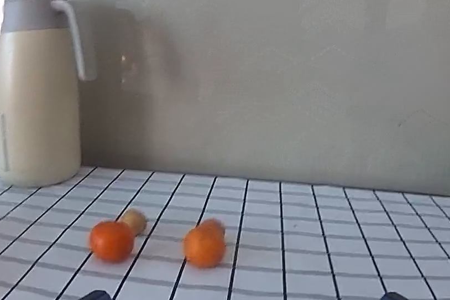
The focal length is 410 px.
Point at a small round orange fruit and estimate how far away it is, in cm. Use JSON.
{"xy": [203, 242], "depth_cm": 36.9}
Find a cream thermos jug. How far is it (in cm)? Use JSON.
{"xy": [40, 57], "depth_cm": 46.5}
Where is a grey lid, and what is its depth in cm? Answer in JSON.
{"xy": [28, 10], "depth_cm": 43.8}
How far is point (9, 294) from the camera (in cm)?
30.4
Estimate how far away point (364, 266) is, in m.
0.398
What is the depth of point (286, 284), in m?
0.361
